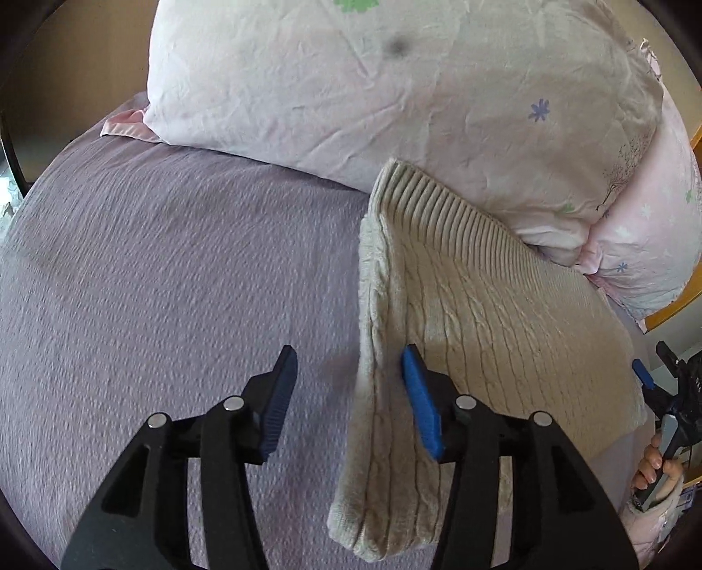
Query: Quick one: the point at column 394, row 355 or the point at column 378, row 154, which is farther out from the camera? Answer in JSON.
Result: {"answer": "point at column 378, row 154"}
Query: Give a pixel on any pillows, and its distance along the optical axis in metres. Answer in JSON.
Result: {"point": [395, 97], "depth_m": 0.126}
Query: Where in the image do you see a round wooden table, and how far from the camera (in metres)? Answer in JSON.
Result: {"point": null, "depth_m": null}
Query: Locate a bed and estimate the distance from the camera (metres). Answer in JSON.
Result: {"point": [154, 272], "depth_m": 0.128}
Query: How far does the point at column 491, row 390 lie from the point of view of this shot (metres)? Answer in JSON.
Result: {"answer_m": 0.140}
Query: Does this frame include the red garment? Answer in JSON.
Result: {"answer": false}
